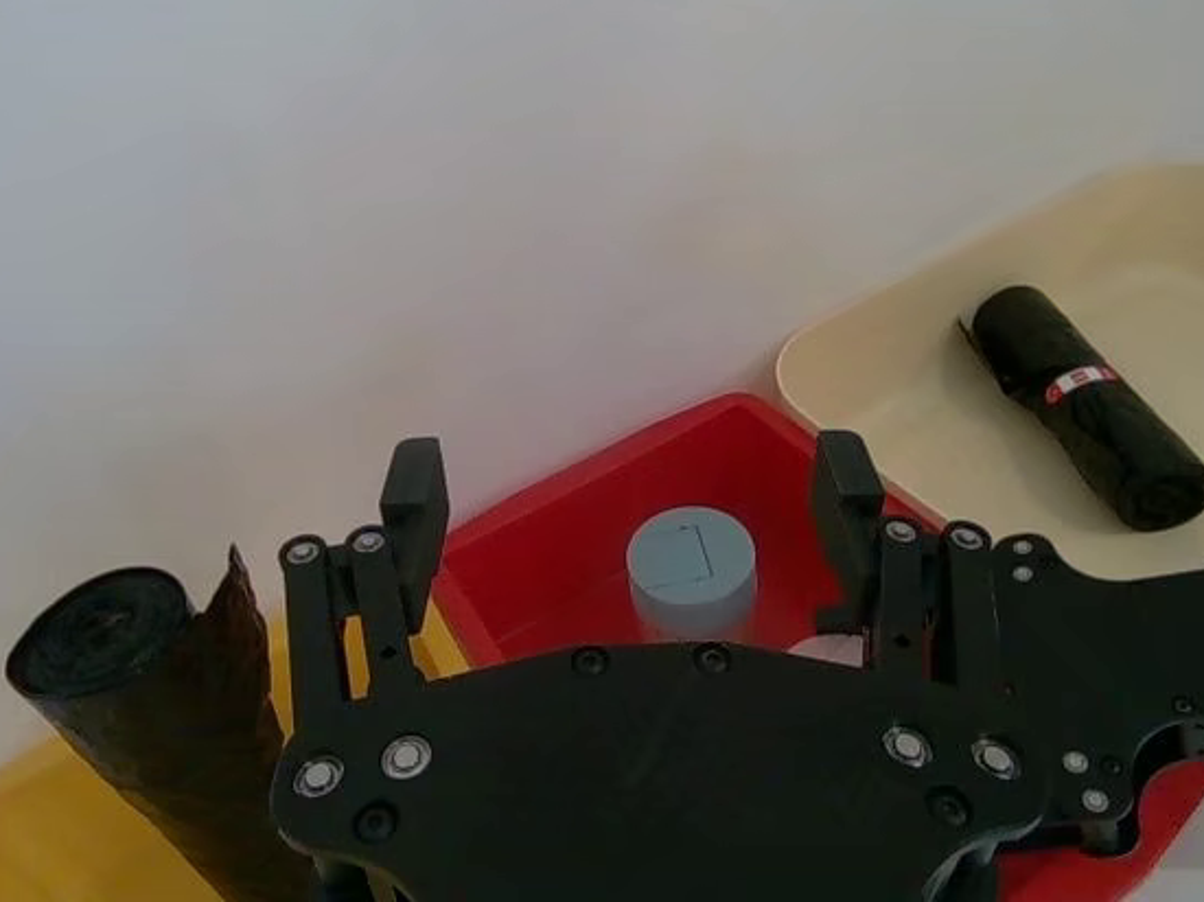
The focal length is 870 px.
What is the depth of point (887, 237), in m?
0.462
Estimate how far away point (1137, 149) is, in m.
0.539
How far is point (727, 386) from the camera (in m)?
0.449
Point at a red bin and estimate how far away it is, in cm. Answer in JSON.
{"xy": [631, 495], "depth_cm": 41.8}
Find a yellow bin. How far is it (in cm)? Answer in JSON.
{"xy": [5, 846], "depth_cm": 30.9}
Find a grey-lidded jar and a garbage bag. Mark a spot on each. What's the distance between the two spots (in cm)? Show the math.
Grey-lidded jar: pixel (692, 576), depth ~ 32.7 cm
Garbage bag: pixel (1086, 408), depth ~ 43.5 cm
Offset in the image plane ~ 21.9 cm
Depth offset = 43.5 - 32.7 = 10.8 cm
Straight-line distance = sqrt(offset in the image plane**2 + depth offset**2) = sqrt(21.9**2 + 10.8**2) = 24.4 cm
